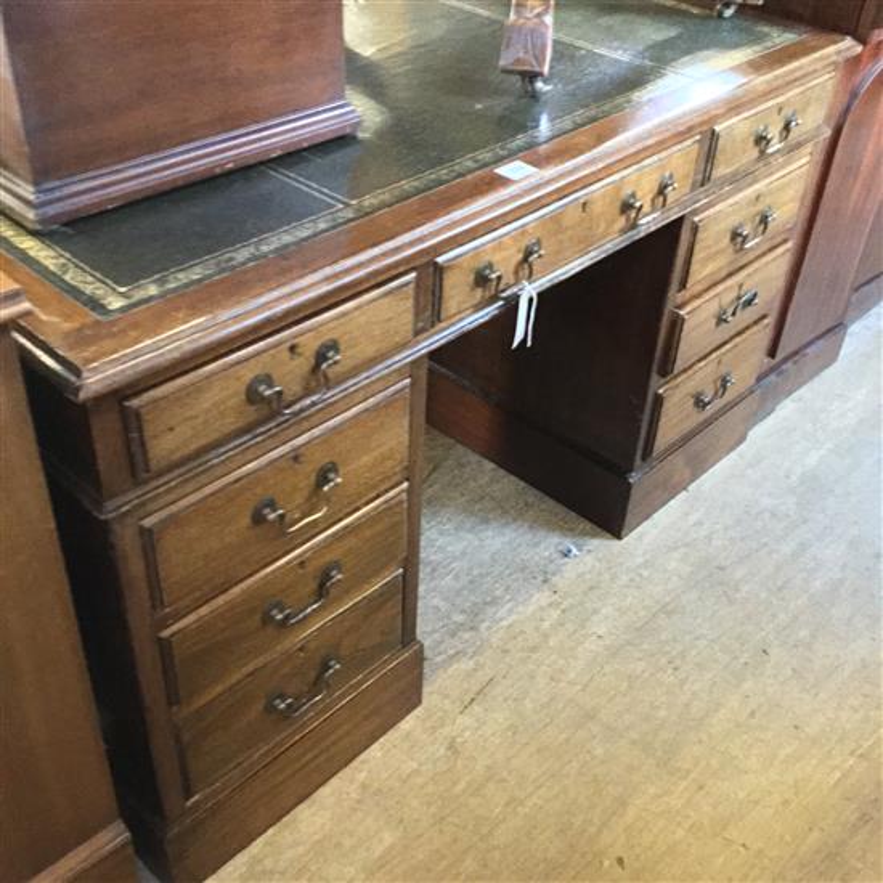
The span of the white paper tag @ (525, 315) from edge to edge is 2.1 centimetres.
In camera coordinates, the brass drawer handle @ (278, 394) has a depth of 157.1 centimetres.
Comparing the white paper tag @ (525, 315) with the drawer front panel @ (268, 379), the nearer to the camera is the drawer front panel.
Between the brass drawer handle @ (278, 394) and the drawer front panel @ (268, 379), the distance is 1.9 centimetres.
